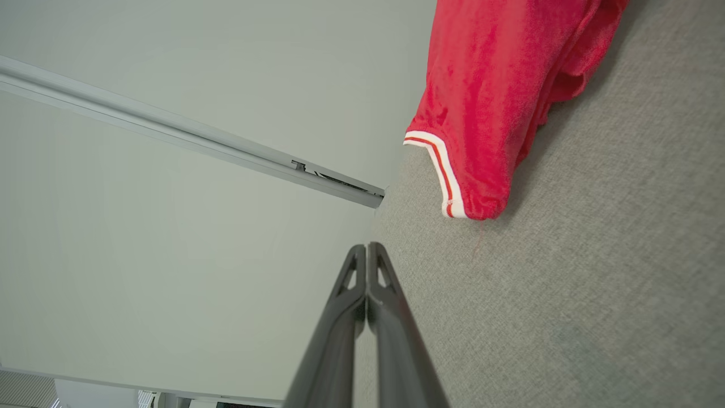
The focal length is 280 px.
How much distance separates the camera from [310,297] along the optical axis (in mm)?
916

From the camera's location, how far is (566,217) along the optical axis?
158 mm

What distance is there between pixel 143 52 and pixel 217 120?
20.1 centimetres

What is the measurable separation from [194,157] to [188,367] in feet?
2.61

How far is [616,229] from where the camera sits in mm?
132

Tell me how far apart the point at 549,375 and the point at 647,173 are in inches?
4.27

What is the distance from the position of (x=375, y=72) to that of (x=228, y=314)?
84.7 centimetres

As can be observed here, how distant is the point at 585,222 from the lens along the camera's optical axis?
0.483 ft

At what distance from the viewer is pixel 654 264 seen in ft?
0.37

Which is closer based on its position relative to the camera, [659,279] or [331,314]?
[331,314]

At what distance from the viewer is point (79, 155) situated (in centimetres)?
68.1

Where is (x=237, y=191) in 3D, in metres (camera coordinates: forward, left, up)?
(0.748, 0.333, 0.096)

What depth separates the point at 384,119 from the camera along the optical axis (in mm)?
687

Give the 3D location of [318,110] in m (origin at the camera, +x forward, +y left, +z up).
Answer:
(0.672, 0.105, 0.281)

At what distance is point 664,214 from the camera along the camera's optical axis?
116mm

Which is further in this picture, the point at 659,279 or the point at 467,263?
the point at 467,263

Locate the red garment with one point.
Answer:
[498, 96]

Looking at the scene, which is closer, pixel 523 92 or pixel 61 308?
pixel 523 92
